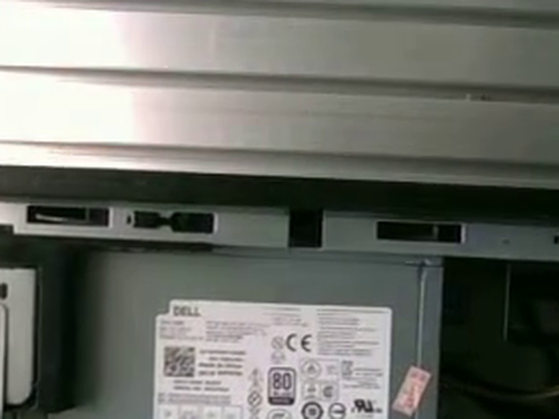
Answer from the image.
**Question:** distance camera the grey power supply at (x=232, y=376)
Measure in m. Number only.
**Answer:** 0.261

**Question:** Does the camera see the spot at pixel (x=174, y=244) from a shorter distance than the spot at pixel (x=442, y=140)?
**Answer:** Yes.

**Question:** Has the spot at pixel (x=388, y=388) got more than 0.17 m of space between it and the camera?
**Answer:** Yes.

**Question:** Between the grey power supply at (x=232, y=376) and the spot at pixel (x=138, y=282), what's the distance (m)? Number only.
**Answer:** 0.044

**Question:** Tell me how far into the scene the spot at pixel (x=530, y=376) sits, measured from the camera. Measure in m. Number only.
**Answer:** 0.390

